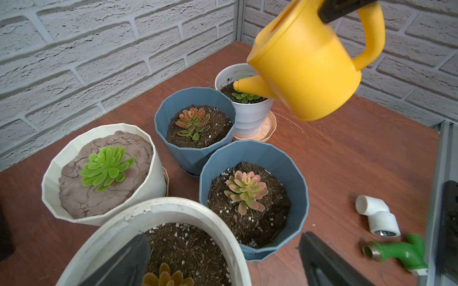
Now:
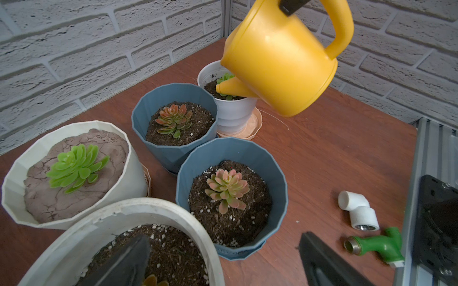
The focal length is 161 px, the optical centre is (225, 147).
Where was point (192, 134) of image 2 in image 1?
[210, 136]
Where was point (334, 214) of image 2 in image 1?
[352, 218]
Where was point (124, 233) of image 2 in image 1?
[149, 230]
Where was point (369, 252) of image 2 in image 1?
[390, 258]
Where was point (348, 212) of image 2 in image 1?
[367, 217]
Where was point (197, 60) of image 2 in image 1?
[211, 64]
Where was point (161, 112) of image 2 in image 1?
[181, 115]
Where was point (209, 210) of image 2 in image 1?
[228, 211]
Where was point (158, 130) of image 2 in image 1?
[178, 133]
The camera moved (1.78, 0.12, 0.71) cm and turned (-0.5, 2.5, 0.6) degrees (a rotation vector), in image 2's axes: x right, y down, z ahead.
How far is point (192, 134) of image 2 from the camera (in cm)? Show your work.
In image 1: (210, 136)
Lens distortion: small
Corrected for the turn = (210, 136) rotated by (0.5, -2.5, -0.6) degrees = (203, 135)
Shift in x = 203 - 192 = 11 px
Pixels from centre = 203 - 225 = -22 px
Depth = (focal length × move right - pixels from centre × move ahead) / shift = (161 × 1.78 - (-22) × 0.71) / 11 = (286.58 - (-15.62)) / 11 = 302.2 / 11 = 27.5 cm
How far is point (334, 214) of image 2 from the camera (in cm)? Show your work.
In image 1: (352, 218)
Lens distortion: small, but non-square pixels can throw off triangulation
Depth ≈ 30.9 cm
